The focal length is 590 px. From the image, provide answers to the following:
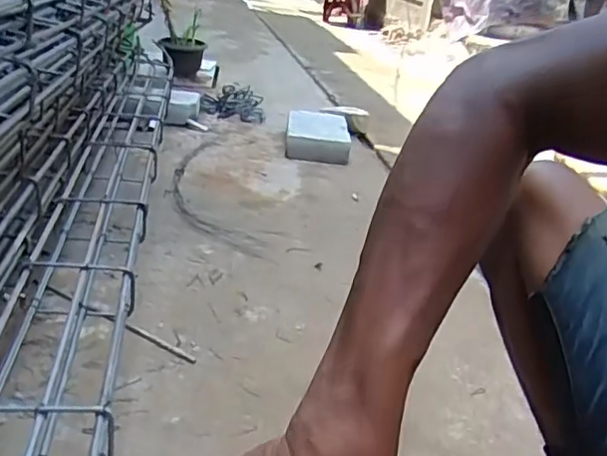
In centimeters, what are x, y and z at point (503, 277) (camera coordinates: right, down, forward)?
(17.7, 4.4, 52.6)

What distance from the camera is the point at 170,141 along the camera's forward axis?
1.703 metres

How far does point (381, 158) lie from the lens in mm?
1861

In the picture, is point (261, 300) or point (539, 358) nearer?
point (539, 358)

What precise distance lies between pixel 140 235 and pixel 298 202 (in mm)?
551

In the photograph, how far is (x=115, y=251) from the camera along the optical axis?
42.41 inches

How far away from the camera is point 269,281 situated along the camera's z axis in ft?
3.557

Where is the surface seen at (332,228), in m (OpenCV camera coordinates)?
(0.063, 0.000, 1.294)

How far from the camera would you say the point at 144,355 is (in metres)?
0.853

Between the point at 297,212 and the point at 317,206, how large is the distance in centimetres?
5.8

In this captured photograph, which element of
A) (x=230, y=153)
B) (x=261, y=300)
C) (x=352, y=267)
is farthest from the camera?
(x=230, y=153)

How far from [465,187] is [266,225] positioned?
3.206 feet

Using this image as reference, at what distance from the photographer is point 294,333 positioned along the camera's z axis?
3.064 ft

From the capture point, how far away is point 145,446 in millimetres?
705

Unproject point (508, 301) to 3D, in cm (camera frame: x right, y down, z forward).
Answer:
(18.4, 6.6, 53.3)

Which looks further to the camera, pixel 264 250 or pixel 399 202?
pixel 264 250

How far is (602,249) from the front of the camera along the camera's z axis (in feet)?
1.628

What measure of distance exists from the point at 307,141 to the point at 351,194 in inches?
11.41

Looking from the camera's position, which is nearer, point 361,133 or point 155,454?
point 155,454

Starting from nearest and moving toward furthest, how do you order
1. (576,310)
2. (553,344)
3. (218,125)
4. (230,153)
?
(576,310), (553,344), (230,153), (218,125)

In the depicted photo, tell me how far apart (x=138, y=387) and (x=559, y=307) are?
54.6cm

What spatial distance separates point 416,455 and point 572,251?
1.206ft

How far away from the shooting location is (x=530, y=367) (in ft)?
1.791
